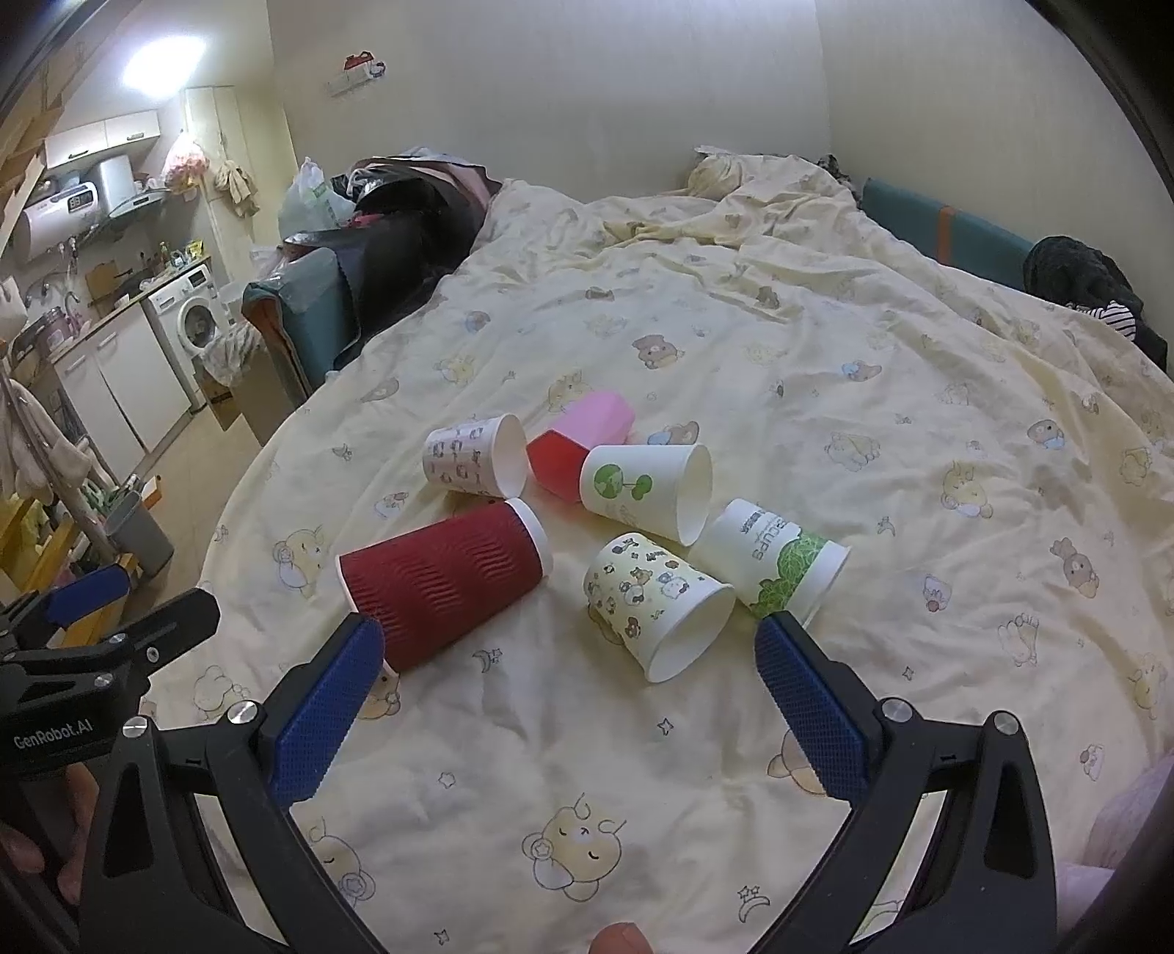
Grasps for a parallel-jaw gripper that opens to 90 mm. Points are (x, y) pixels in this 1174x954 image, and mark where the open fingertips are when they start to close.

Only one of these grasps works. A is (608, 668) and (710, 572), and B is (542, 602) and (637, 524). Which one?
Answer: A

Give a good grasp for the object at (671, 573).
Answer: [[594, 645], [701, 567]]

